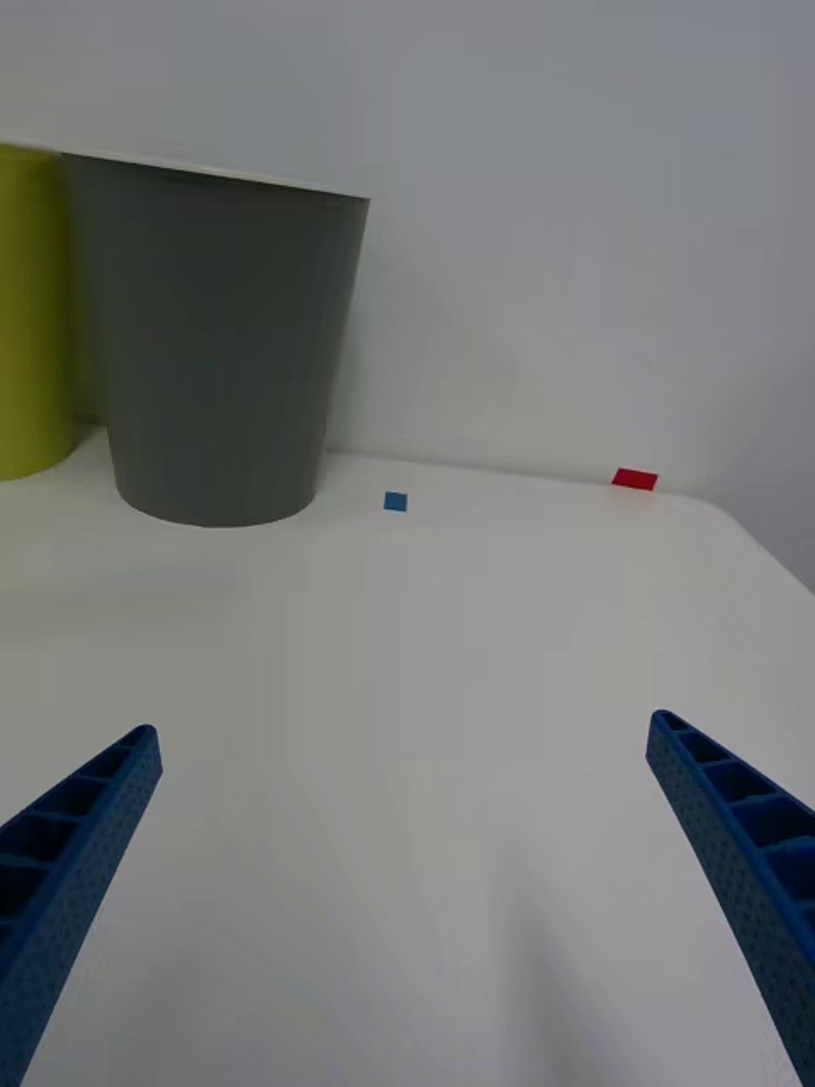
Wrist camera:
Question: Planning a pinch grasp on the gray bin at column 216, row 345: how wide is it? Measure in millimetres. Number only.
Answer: 171

